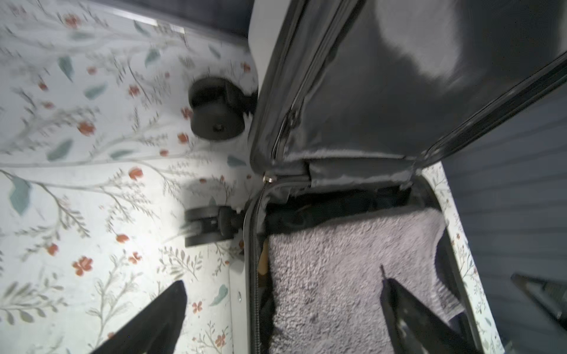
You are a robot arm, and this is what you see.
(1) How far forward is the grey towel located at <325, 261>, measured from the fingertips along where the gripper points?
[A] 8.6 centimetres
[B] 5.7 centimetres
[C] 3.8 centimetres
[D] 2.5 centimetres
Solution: [A]
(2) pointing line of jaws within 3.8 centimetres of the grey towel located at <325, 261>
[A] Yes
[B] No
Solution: [B]
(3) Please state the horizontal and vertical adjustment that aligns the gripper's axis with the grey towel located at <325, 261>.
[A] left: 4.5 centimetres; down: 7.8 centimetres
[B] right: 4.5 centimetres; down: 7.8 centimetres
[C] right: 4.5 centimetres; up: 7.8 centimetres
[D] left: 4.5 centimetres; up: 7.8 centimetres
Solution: [B]
